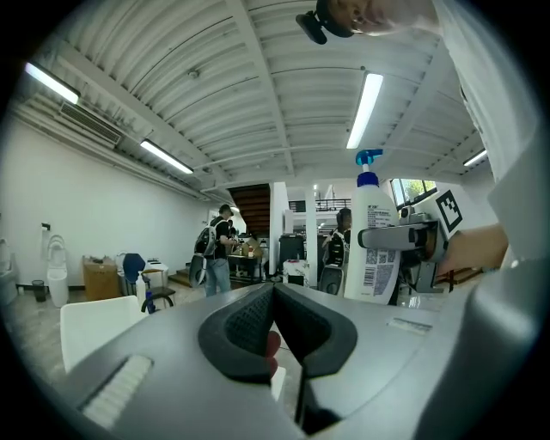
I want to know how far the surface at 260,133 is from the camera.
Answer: Its depth is about 1.89m.
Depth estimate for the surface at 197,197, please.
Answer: I'd estimate 3.90m.
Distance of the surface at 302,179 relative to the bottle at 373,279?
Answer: The distance is about 2.88m.
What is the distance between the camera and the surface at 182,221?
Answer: It's roughly 3.51m from the lens.
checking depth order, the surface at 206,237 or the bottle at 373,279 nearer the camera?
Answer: The bottle at 373,279.
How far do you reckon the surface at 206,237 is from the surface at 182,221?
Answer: Close to 2.63m.
